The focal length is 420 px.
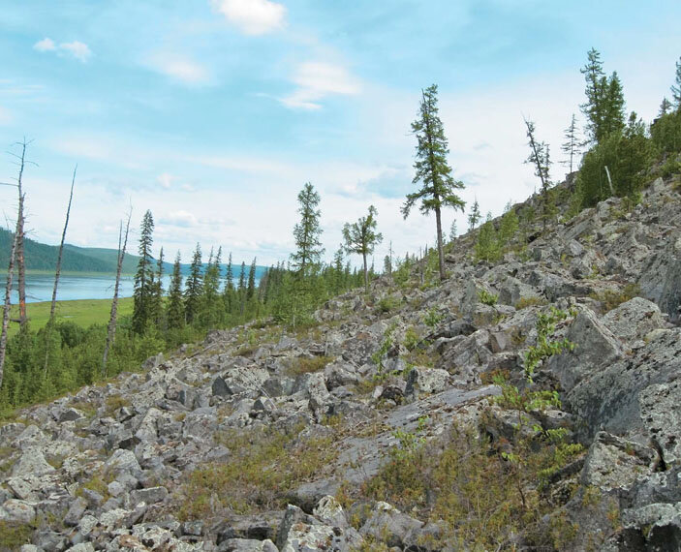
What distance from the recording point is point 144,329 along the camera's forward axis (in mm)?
52375

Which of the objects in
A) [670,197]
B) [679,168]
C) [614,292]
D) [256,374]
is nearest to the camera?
[614,292]

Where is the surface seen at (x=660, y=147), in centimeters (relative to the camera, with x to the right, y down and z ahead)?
(2823, -1133, 3750)

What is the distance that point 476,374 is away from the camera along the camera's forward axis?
31.3ft

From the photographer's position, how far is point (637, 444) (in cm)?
452

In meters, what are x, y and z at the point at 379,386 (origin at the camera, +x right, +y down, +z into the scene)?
(0.97, 2.78, 10.64)

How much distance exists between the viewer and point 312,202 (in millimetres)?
34375

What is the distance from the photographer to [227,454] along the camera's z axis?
941 centimetres

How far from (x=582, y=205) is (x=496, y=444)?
111 feet

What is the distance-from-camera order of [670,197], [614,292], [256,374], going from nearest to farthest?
[614,292] < [256,374] < [670,197]

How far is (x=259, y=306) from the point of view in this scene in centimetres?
7350

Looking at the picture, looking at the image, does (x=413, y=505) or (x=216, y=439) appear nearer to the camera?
(x=413, y=505)

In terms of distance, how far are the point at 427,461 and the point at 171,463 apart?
19.9 ft

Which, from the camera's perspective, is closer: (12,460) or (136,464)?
(136,464)

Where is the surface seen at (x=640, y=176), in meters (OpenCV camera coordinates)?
(20.53, -6.79, 29.03)

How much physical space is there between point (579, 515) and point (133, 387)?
1993 centimetres

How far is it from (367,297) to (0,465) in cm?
2610

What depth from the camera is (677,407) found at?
4.64 metres

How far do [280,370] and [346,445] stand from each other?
7.60 meters

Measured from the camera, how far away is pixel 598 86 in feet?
161

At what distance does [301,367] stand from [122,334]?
4737 cm

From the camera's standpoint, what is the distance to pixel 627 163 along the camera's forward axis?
29.1 m

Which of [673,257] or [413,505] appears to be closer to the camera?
[413,505]
